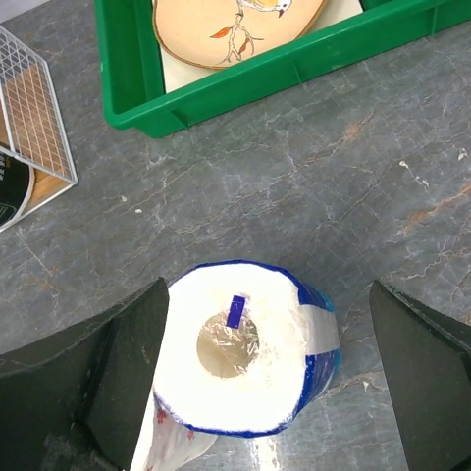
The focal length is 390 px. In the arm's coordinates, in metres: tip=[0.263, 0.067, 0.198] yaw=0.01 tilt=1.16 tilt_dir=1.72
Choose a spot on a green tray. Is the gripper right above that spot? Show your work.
Green tray: at (351, 33)
Spot straight below the gripper: (313, 307)
Offset right in the picture ≈ 0.032 m
Offset up in the picture ≈ 0.225 m
Picture right, in the arm's axes = (cos(yaw), sin(yaw)) = (cos(0.01), sin(0.01)) = (1.000, 0.010)
Picture up, in the arm's axes = (-sin(yaw), cos(yaw)) = (-0.010, 1.000)
Move = offset right × picture right + offset up × picture up = 0.032 × (1.000, 0.010) + 0.225 × (-0.010, 1.000) = (0.030, 0.225) m
Goal = tip + move = (0.263, 0.067) + (0.030, 0.225) = (0.293, 0.292) m
Distance to move = √(0.030² + 0.225²) = 0.227 m
Lined up (within 0.02 m)? 0.227 ≥ 0.02, so no
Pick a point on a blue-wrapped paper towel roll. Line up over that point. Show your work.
Blue-wrapped paper towel roll: at (249, 352)
Spot straight below the gripper: (313, 307)
Offset right in the picture ≈ -0.036 m
Offset up in the picture ≈ -0.026 m
Picture right, in the arm's axes = (cos(yaw), sin(yaw)) = (cos(0.01), sin(0.01)) = (1.000, 0.010)
Picture up, in the arm's axes = (-sin(yaw), cos(yaw)) = (-0.010, 1.000)
Move = offset right × picture right + offset up × picture up = -0.036 × (1.000, 0.010) + (-0.026) × (-0.010, 1.000) = (-0.036, -0.026) m
Goal = tip + move = (0.263, 0.067) + (-0.036, -0.026) = (0.227, 0.041) m
Distance to move = √((-0.036)² + (-0.026)²) = 0.044 m
Lined up before the move (within 0.02 m)? 0.044 ≥ 0.02, so no
